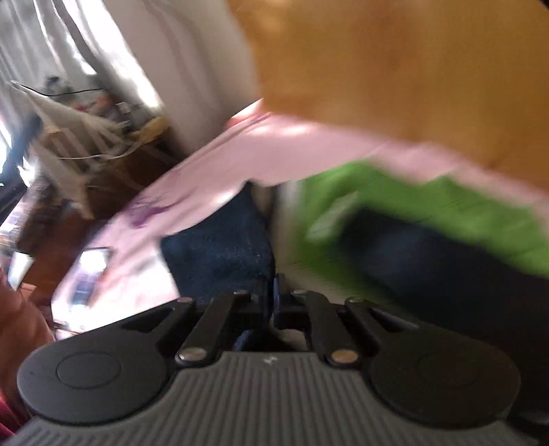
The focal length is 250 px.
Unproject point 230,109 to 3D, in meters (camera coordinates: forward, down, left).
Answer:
(0.649, -0.313, 0.100)

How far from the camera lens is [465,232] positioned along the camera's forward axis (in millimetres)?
190

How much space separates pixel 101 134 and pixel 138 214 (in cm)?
31.8

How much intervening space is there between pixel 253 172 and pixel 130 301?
0.857ft

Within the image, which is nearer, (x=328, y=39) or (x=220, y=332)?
(x=220, y=332)

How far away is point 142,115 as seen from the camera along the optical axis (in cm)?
59.0

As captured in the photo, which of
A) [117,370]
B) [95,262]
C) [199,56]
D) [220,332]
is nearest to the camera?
[117,370]

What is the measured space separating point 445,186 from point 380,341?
266mm

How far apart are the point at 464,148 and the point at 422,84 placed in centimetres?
11.1

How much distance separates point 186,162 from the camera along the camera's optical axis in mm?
482

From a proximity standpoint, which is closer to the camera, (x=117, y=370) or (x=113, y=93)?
(x=117, y=370)

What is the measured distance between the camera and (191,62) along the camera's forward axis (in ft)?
1.727

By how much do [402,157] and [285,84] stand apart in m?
0.284

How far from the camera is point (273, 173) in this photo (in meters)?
0.371

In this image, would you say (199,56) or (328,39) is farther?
(199,56)

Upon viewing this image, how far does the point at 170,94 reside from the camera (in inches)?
21.31

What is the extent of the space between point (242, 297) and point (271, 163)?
319mm

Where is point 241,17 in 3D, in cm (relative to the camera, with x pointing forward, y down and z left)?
(38.0, -40.7, 5.0)

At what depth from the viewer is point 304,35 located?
1.149 ft

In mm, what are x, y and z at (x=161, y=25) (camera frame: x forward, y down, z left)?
(426, -466, 249)

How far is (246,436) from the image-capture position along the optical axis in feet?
0.112

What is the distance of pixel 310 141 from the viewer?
402 millimetres

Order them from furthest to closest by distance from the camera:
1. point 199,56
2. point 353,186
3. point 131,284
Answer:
point 199,56
point 131,284
point 353,186
